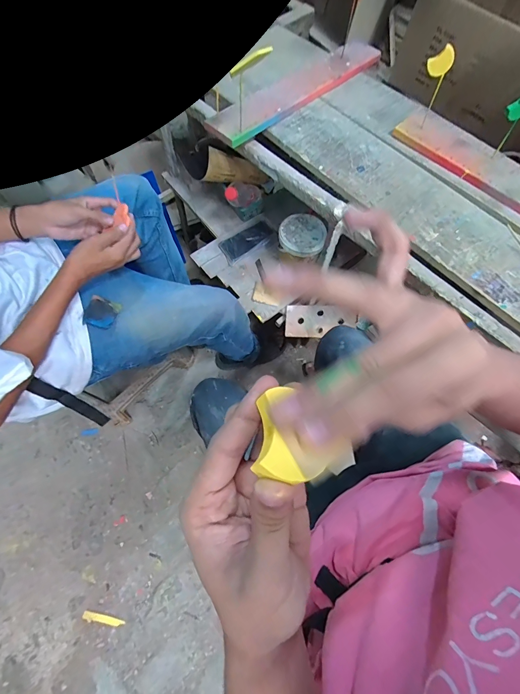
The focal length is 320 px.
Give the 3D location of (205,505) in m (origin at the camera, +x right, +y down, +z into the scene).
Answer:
(-0.028, 0.082, 0.164)

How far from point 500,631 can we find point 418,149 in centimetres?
80.6

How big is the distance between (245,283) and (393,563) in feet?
2.481

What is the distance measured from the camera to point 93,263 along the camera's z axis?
0.512m

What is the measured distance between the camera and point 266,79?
30.47 inches

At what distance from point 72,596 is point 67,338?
85.0 cm

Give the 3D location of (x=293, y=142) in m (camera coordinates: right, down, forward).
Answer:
(0.073, -0.450, 0.700)

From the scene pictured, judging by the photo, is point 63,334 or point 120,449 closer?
point 63,334

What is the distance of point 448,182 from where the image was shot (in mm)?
662

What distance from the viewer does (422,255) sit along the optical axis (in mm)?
595

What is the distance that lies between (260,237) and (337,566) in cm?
84.6

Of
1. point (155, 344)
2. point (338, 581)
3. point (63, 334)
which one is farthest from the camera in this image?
point (155, 344)

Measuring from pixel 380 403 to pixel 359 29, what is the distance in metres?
1.719

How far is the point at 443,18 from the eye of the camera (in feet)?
3.453

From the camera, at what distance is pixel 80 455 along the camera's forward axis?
1056 mm

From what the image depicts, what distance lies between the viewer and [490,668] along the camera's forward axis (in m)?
0.163

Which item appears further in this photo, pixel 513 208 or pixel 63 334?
pixel 513 208

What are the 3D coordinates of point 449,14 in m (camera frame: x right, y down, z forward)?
(0.611, -1.074, 1.029)

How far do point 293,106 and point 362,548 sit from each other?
0.847 metres

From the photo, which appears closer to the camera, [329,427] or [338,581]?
[329,427]

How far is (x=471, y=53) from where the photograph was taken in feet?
3.439

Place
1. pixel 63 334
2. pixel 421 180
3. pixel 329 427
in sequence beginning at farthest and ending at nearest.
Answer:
1. pixel 421 180
2. pixel 63 334
3. pixel 329 427

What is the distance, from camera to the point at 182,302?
629 mm
